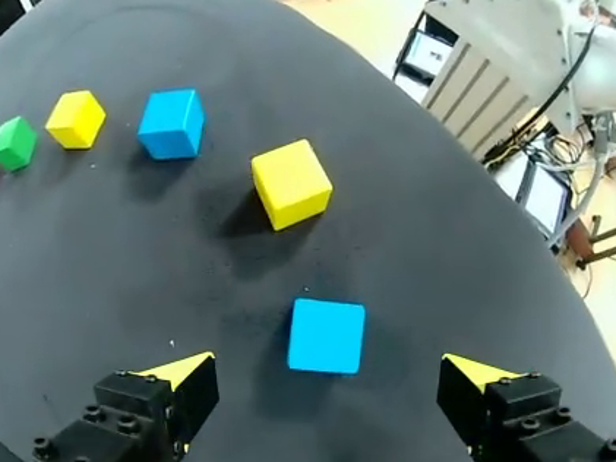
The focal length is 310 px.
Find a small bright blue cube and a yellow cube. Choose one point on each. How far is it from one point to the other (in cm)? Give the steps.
Small bright blue cube: at (328, 328), depth ≈ 12.5 cm
Yellow cube: at (291, 182), depth ≈ 14.0 cm
Gap in the image plane ≈ 6.6 cm
Depth gap = 14.0 − 12.5 = 1.5 cm
Distance = √(gap in the image plane² + depth gap²) = √(6.6² + 1.5²) = 6.8 cm
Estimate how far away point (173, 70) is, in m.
0.187
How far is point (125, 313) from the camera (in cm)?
14.2
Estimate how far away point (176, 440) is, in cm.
6.9
